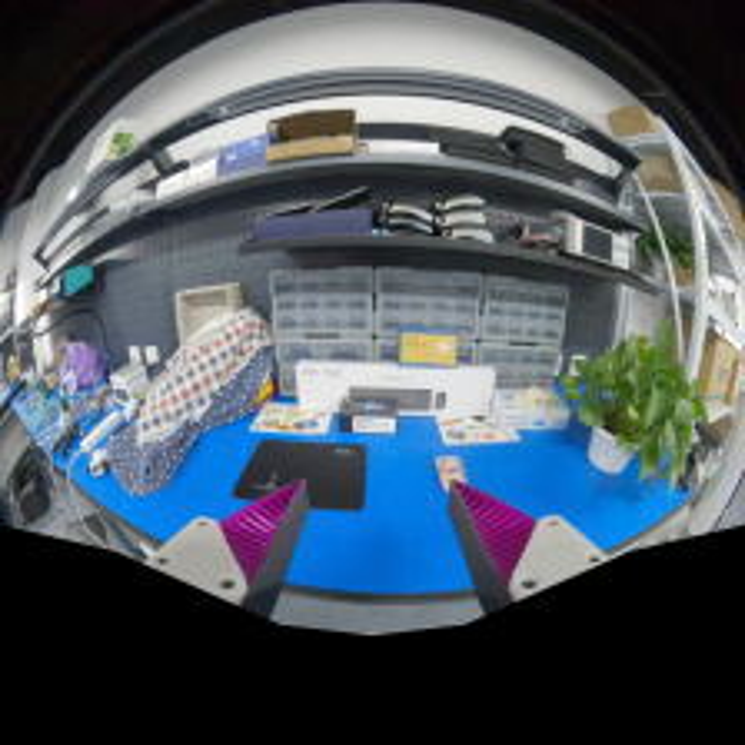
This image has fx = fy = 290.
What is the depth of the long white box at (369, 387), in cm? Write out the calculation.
Physical size ≈ 53.4 cm
Endpoints: (296, 384), (489, 392)
Size in pixels = √((489 − 296)² + (392 − 384)²) = 193 px
Distance from the camera = focal length × physical size / size in pixels = 290 × 53.4 / 193 = 80.2 cm
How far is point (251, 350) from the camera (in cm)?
82.8
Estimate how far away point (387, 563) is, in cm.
37.5
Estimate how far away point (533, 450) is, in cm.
62.6
